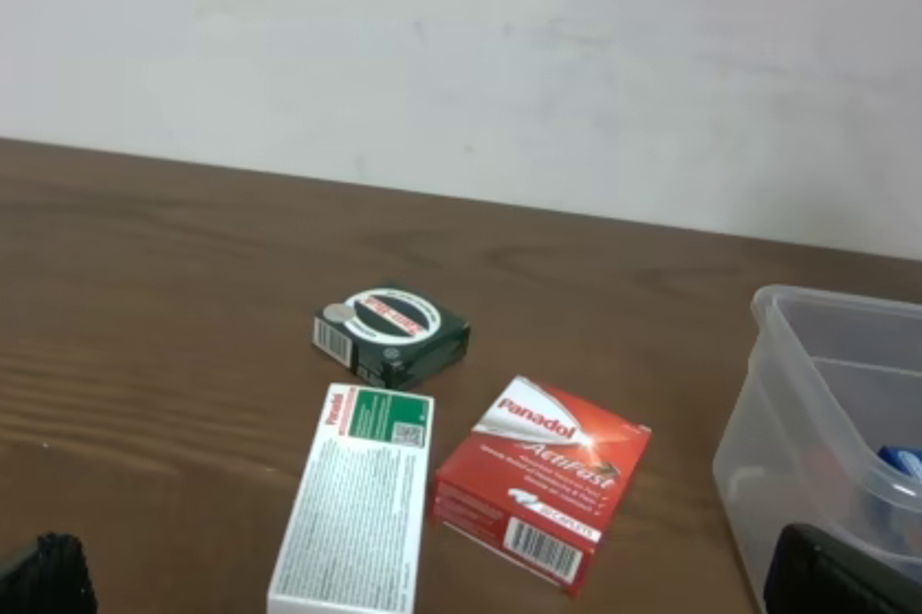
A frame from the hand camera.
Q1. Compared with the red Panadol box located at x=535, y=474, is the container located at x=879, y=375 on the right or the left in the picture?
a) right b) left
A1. a)

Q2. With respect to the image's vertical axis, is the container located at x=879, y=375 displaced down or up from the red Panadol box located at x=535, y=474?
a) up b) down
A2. a)

